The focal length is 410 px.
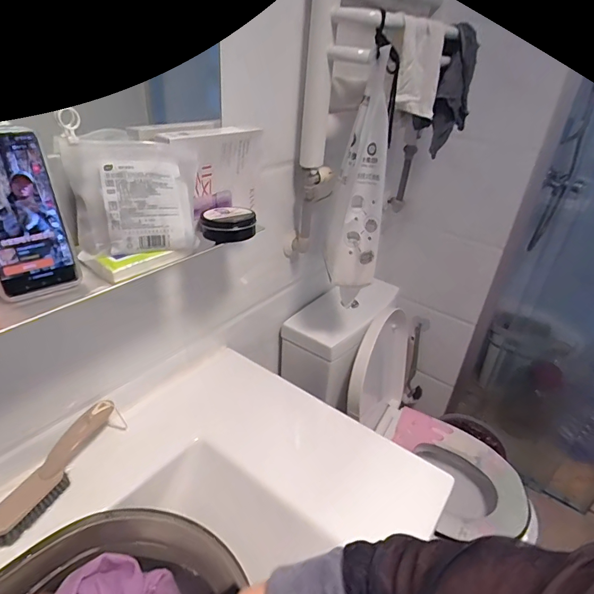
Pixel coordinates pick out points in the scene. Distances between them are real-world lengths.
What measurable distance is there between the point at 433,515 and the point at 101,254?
0.64 meters

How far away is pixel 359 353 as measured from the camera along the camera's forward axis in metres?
1.01

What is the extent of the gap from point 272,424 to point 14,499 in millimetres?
418

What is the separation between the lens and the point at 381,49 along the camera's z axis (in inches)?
27.11

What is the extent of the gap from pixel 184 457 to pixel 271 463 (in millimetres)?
204

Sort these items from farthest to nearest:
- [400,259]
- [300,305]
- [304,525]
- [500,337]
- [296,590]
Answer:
[500,337]
[400,259]
[300,305]
[304,525]
[296,590]

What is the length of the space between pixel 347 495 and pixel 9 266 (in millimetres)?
640

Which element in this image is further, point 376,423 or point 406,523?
point 376,423

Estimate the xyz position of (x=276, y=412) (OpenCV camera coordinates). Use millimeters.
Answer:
(-41, 226, 797)

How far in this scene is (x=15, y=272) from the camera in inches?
17.08

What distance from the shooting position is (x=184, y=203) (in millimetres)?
527

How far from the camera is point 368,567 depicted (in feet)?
1.01

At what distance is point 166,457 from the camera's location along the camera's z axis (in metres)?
0.79

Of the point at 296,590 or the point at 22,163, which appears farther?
the point at 22,163

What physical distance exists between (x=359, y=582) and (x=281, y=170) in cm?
73.6

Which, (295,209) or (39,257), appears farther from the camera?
(295,209)

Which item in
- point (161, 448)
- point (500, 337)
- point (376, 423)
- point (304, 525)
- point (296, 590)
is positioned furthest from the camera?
point (500, 337)

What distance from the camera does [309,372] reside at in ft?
3.40

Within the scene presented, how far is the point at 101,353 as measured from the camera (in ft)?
2.22

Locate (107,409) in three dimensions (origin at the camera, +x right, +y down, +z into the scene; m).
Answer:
(-0.299, 0.178, 0.644)

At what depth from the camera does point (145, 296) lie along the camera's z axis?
0.69 m

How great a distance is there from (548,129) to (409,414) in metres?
0.95

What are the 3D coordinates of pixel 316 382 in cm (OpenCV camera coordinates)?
(5.0, 21.7, 103.2)
